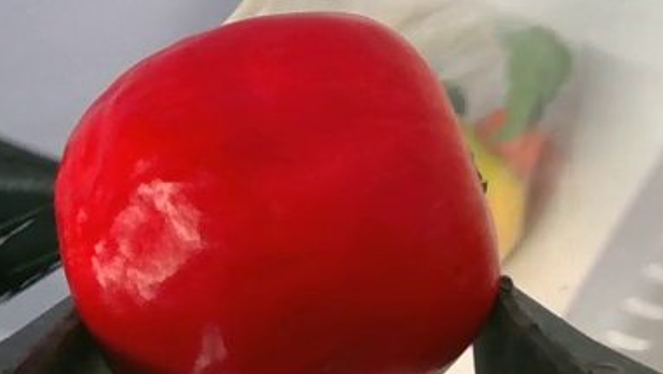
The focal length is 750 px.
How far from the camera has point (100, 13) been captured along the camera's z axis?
74.7 cm

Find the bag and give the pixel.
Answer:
[472, 84]

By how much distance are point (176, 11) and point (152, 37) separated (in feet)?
0.122

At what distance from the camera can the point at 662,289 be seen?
22.5 cm

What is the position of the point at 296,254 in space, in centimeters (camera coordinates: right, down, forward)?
(-0.5, 0.9, 10.4)

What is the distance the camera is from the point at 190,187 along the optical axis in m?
0.103

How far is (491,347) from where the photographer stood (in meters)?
0.133

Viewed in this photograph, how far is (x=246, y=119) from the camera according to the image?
10.7cm

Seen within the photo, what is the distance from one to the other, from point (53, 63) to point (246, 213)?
0.707m

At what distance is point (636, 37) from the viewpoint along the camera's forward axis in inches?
16.38

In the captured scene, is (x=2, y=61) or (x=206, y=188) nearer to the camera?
(x=206, y=188)

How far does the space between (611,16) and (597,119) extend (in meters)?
0.060

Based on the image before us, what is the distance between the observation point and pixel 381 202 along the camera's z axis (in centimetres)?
10.8

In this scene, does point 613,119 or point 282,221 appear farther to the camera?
point 613,119

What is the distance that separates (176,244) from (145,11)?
27.96 inches

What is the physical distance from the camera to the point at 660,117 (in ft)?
1.292

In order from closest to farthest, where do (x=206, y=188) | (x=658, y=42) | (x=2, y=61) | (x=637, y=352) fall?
1. (x=206, y=188)
2. (x=637, y=352)
3. (x=658, y=42)
4. (x=2, y=61)

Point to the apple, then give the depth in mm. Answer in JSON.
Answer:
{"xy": [277, 223], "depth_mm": 103}

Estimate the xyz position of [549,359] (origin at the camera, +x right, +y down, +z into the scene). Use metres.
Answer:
(0.030, 0.024, 0.103)
